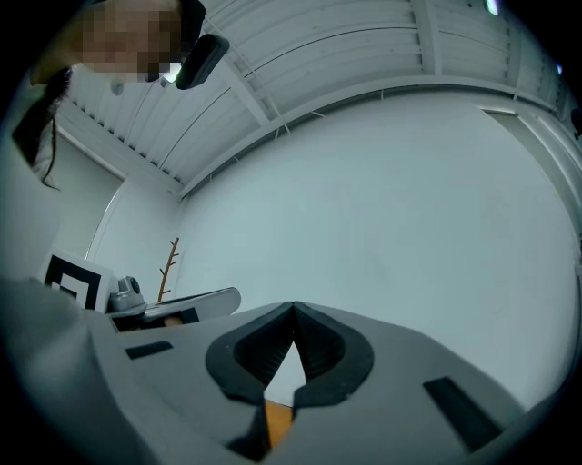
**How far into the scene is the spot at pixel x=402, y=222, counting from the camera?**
489 mm.

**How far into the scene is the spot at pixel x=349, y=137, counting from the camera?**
842 mm.

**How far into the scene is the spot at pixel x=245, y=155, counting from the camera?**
1566 mm.

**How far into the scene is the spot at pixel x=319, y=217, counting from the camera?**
688 mm.

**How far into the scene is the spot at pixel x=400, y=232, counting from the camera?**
477 mm.

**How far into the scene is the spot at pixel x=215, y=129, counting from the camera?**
1286 mm.

